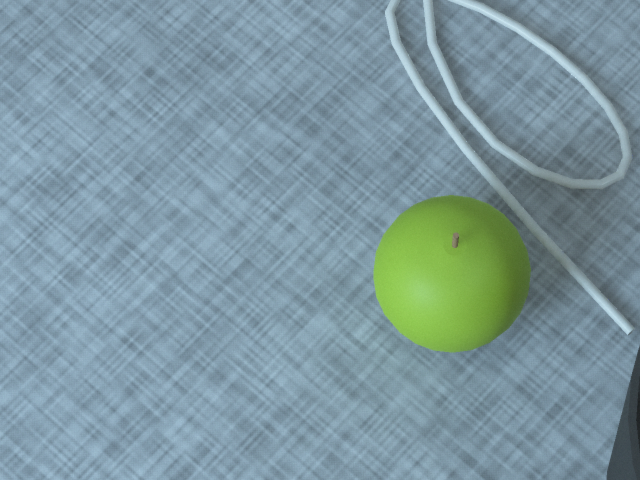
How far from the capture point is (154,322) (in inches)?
38.36

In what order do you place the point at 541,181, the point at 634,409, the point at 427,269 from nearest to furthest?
the point at 634,409 < the point at 427,269 < the point at 541,181

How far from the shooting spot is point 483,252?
92.1 cm

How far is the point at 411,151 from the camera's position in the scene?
1.005 m

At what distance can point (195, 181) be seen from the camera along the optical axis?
39.39 inches

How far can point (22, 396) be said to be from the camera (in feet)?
3.155

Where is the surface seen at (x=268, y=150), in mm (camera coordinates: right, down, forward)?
(-23, -40, 1006)

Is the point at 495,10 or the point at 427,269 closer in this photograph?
the point at 427,269

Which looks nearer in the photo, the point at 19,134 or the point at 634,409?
the point at 634,409

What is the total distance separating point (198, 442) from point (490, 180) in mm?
173

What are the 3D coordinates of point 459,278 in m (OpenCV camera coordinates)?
(0.056, 0.016, 0.917)

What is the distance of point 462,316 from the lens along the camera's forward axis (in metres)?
0.921

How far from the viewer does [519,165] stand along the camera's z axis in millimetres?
999

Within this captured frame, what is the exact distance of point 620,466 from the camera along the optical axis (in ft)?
2.846

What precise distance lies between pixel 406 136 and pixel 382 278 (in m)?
0.097

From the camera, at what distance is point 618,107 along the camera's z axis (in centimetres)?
101.2

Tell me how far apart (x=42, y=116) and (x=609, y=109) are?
0.253 metres

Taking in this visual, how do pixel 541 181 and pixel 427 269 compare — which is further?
pixel 541 181

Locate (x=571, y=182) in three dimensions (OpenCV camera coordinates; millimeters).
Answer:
(110, -25, 993)

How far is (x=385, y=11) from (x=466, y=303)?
0.173 meters

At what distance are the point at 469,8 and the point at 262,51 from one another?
96 mm

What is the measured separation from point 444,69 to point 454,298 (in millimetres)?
140

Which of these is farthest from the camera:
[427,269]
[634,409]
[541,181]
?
[541,181]
